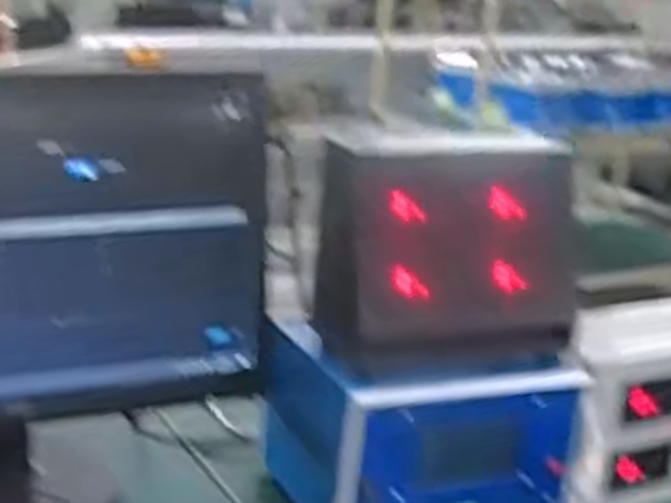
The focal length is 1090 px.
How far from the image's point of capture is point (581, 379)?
86.5 centimetres

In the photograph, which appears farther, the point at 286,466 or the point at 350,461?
the point at 286,466

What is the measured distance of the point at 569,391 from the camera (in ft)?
2.833

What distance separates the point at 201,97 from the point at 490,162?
227 millimetres

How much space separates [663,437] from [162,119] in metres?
0.495

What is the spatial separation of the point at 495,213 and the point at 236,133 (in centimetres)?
21.3

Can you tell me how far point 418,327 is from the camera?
816 mm

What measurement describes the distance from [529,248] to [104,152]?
0.334 meters

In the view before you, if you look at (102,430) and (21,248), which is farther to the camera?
(102,430)

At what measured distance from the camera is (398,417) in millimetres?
802

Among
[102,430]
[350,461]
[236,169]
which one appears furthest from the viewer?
[102,430]

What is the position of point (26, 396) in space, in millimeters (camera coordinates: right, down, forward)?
(-241, 112, 824)

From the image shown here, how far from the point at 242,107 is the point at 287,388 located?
9.12 inches

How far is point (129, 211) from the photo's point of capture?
2.783ft

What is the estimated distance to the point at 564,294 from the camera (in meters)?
0.873

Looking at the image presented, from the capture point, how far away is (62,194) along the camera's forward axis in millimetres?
821

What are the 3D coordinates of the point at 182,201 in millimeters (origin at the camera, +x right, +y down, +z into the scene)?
(-123, -40, 870)

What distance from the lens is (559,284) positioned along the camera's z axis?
86.8 cm

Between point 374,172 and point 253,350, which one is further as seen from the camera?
point 253,350

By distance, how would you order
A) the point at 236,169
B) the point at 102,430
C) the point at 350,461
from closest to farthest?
1. the point at 350,461
2. the point at 236,169
3. the point at 102,430

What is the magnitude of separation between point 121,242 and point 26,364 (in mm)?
120

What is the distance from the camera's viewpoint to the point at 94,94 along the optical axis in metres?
0.820

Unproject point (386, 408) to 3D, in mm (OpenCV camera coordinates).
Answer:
(36, 115, 795)
